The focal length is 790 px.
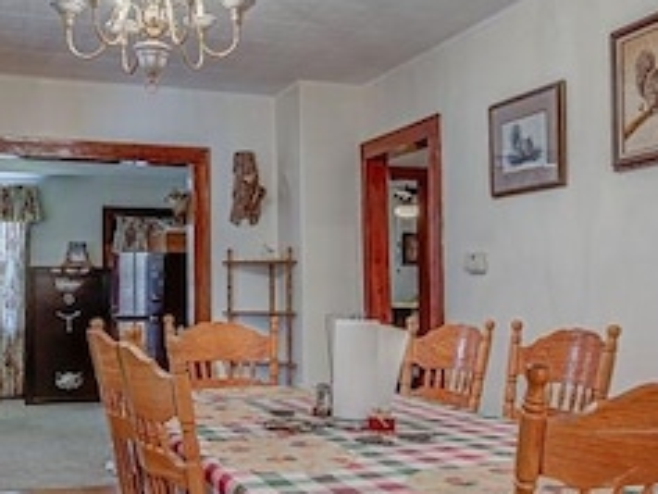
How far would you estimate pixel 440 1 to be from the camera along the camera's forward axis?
3699 mm

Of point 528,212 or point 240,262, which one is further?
point 240,262

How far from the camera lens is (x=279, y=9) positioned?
3717mm

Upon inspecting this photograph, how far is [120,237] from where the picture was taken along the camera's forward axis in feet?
27.9

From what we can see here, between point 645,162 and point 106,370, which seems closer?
point 106,370

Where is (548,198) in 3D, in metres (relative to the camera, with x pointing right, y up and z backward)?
(0.93, 0.20, -3.52)

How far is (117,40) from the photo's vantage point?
8.75 ft

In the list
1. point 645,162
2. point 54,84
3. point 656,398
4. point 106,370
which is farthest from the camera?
point 54,84

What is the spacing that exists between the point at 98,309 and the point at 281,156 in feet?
13.0

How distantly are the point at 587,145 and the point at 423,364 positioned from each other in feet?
3.71

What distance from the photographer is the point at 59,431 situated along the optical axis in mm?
6291

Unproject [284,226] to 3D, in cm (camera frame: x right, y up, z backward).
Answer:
(-31, 12, -520)

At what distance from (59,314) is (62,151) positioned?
3.82 metres

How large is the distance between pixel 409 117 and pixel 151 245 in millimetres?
4684

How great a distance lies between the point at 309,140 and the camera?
197 inches

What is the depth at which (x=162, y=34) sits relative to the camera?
99.1 inches

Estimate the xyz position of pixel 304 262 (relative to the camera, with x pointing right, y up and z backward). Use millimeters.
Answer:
(-175, -109, -4976)

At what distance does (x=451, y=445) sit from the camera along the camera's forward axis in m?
1.93

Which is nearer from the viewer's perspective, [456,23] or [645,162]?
[645,162]

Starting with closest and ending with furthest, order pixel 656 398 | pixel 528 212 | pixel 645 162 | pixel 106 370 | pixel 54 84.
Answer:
pixel 656 398 < pixel 106 370 < pixel 645 162 < pixel 528 212 < pixel 54 84

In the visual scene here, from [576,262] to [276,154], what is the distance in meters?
2.50

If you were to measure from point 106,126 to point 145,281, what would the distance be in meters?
3.35

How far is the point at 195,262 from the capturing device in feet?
16.7
